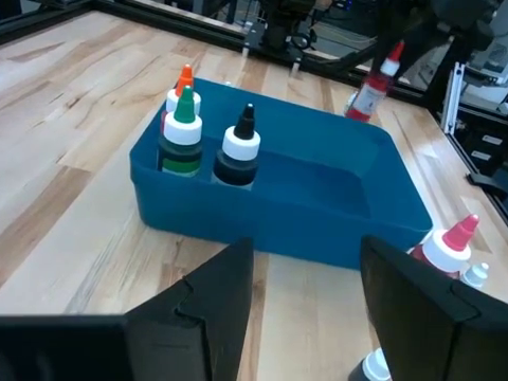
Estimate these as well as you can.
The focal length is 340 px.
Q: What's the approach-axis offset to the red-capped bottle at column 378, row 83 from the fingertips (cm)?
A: Roughly 38.4 centimetres.
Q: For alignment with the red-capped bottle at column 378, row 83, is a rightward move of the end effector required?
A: Yes.
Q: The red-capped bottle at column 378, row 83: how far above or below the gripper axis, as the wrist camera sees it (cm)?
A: Up: 3.9 centimetres.
